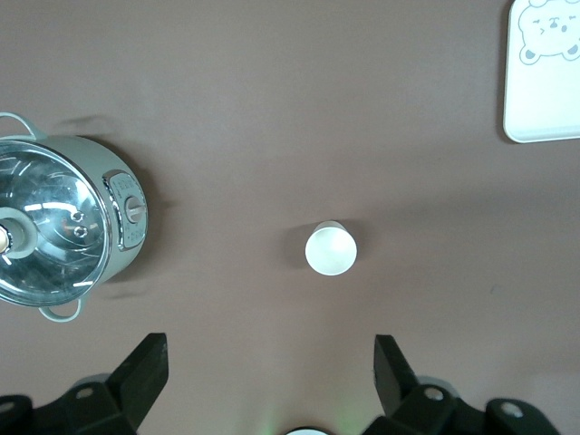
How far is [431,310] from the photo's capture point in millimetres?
636

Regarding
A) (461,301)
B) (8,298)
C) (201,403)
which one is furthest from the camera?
(201,403)

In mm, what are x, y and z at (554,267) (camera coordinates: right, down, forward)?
(458, 81, 610)

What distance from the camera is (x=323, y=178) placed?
1.934 ft

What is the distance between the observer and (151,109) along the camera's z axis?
57.3 cm

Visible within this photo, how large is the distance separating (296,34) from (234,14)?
101mm

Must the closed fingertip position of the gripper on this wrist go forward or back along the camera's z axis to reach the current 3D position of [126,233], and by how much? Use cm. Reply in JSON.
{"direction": "forward", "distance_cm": 36.0}

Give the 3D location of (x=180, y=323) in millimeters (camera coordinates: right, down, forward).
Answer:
(-212, 192, 663)

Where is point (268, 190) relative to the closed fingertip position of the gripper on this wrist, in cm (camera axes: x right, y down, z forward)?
(-3.1, -11.4, 43.4)

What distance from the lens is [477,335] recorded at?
0.645 meters

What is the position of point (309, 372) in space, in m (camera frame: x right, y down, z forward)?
(0.032, 0.291, 0.676)

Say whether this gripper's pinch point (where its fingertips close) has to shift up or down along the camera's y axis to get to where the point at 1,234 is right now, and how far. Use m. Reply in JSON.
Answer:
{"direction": "up", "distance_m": 0.046}

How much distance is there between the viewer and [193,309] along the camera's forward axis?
65.5 centimetres

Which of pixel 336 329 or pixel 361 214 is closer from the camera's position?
pixel 361 214

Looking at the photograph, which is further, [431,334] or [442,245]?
[431,334]

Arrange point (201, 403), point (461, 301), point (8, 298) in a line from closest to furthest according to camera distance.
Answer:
point (8, 298), point (461, 301), point (201, 403)

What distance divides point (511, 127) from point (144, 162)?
1.981ft

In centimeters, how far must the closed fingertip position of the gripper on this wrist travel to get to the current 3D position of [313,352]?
53.8

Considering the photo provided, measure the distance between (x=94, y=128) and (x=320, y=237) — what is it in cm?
41.9

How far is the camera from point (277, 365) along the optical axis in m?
0.675

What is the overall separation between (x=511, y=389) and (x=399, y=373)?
72.2 cm

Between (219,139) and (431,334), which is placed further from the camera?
(431,334)

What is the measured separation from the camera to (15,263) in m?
0.522

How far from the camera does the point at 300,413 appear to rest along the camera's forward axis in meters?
0.698

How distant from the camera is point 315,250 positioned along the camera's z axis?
1.710 ft

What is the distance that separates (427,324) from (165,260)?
49.3 centimetres

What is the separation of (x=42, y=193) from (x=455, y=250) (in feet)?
2.223
